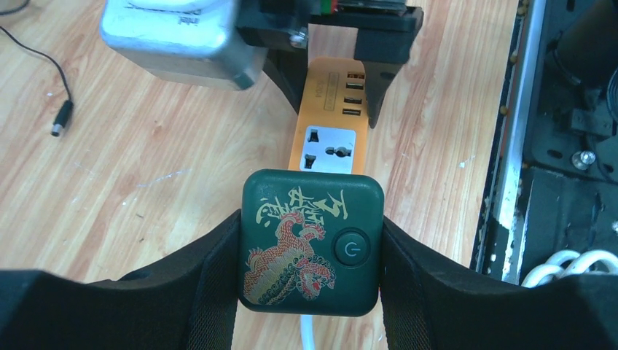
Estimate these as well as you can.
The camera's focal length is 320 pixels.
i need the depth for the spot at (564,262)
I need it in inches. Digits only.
8.2
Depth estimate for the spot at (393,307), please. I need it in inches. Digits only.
4.0
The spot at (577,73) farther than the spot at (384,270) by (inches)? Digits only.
4.8
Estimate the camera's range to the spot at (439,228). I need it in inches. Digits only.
8.9
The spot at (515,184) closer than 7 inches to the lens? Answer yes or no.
no
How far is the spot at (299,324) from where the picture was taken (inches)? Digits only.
8.3
